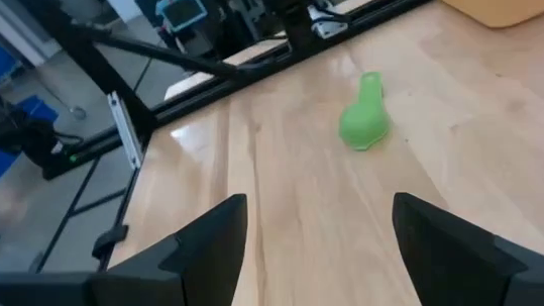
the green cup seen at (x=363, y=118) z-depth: 37.9cm
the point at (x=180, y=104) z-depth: 67.4cm
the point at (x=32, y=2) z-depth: 51.5cm
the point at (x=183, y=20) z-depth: 244.0cm
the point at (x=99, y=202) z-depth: 234.9cm
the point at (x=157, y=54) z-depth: 58.8cm
